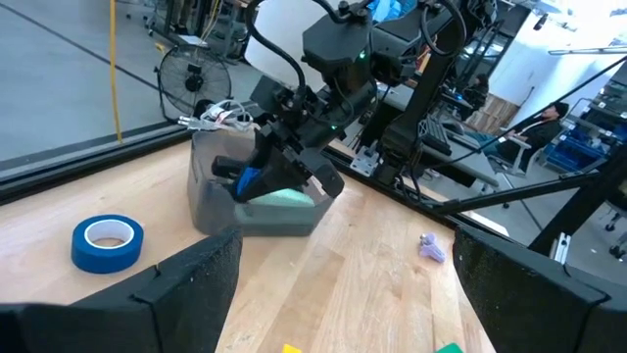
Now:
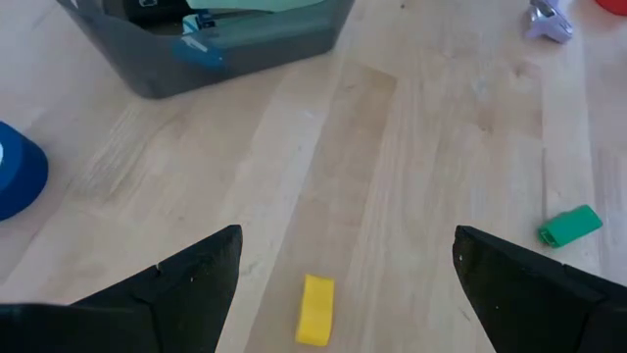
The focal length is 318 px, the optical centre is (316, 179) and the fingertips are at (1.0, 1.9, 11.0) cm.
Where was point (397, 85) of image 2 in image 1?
[344, 261]
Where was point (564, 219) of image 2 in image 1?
[444, 350]
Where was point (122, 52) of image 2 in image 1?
[213, 205]
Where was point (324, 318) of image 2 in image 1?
out of view
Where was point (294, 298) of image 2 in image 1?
out of view
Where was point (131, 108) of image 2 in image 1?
[194, 236]
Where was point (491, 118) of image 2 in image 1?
[400, 291]
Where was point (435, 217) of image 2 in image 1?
[365, 337]
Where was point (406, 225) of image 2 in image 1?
[346, 337]
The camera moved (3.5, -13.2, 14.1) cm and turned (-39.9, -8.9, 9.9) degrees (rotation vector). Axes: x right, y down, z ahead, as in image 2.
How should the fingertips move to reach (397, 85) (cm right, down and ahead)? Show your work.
In image 1: (344, 261)
Lens distortion: small
Without the rotation = (344, 261) rotated by (39.9, 8.9, -9.9) degrees = (395, 15)
Disparity in y = 15 - 85 = -70 px
Pixels from centre = 15 - 179 = -164 px
Depth = (focal length * move down - pixels from centre * move ahead) / disparity = (318 * (-13.2) - (-164) * 14.1) / (-70) = (-4197.6 - (-2312.4)) / (-70) = -1885.2 / (-70) = 26.9 cm
Right of the camera = (x - centre x) * depth / focal length = (397 - 316) * 26.9 / 318 = 6.9 cm
Down from the camera = (y - centre y) * depth / focal length = (85 - 179) * 26.9 / 318 = -8.0 cm
From the fingertips = (right, down, depth) - fingertips = (6.9, -8.0, 26.9) - (1.0, 1.9, 11.0) = (5.9, -9.9, 15.9) cm
Would closing now pinch that exact spot? no
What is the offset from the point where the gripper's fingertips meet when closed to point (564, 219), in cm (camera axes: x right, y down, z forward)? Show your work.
In image 1: (444, 350)
Lens distortion: small
Without the rotation = (444, 350) rotated by (39.9, 8.9, -9.9) degrees = (501, 89)
Disparity in y = 89 - 219 = -130 px
Pixels from centre = 89 - 179 = -90 px
Depth = (focal length * move down - pixels from centre * move ahead) / disparity = (318 * (-13.2) - (-90) * 14.1) / (-130) = (-4197.6 - (-1269)) / (-130) = -2928.6 / (-130) = 22.5 cm
Right of the camera ~ 17.8 cm
Down from the camera ~ 2.8 cm
From the fingertips = (right, down, depth) - fingertips = (17.8, 2.8, 22.5) - (1.0, 1.9, 11.0) = (16.8, 0.9, 11.5) cm
Would closing now pinch that exact spot? no
